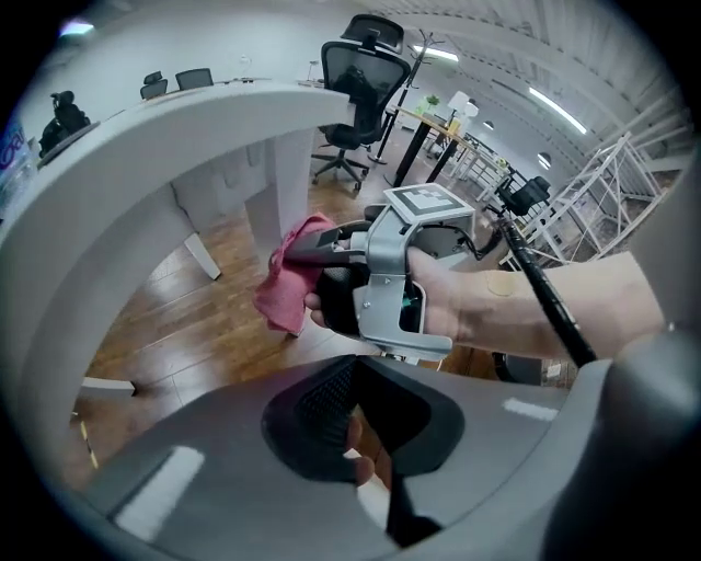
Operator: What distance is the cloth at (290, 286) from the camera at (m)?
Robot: approximately 0.159 metres
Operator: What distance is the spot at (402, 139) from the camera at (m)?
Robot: approximately 3.269 metres
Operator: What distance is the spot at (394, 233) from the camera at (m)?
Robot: approximately 0.114 metres
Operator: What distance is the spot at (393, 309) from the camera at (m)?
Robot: approximately 0.104 metres
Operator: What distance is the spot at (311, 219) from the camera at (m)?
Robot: approximately 0.192 metres
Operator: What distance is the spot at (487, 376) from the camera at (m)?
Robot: approximately 0.797 metres
